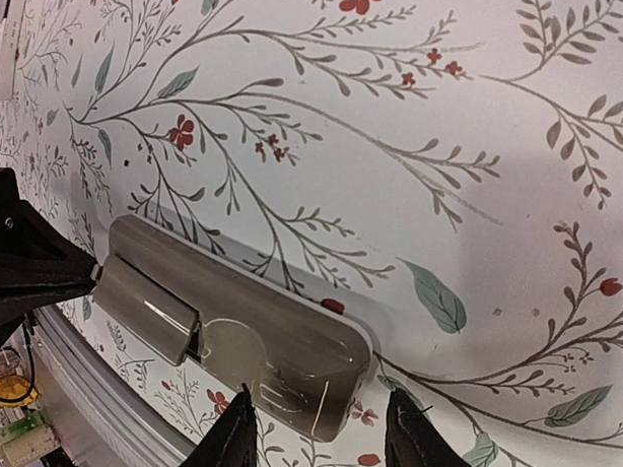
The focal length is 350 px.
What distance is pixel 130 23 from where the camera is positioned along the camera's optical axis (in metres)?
0.143

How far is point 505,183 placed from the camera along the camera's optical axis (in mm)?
80

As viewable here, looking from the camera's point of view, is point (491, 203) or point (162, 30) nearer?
point (491, 203)

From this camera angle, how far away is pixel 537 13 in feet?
0.212

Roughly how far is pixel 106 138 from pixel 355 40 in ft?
0.493

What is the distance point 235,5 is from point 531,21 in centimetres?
10.1

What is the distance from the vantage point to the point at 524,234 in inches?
3.13

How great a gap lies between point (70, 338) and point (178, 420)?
0.590 ft

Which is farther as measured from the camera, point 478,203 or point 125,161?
point 125,161

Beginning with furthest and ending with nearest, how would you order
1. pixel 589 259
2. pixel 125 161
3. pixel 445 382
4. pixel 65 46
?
pixel 65 46 → pixel 125 161 → pixel 445 382 → pixel 589 259

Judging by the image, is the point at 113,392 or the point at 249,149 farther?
the point at 113,392

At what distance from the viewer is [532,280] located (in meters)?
0.080

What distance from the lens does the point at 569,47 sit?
0.063 meters

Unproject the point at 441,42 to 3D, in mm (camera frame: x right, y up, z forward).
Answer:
(35, 52, 80)

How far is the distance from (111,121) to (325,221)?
140 mm

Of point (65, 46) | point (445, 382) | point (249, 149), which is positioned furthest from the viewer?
point (65, 46)

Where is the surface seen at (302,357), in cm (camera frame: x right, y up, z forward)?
(-0.3, -3.7, 9.8)

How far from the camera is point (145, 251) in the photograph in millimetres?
130

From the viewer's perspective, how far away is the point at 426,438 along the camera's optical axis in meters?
0.065

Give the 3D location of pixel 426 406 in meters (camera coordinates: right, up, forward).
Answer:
(0.039, -0.059, 0.103)

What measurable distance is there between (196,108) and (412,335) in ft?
0.379

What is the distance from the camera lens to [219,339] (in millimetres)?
111

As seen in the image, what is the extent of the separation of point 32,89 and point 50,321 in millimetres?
248
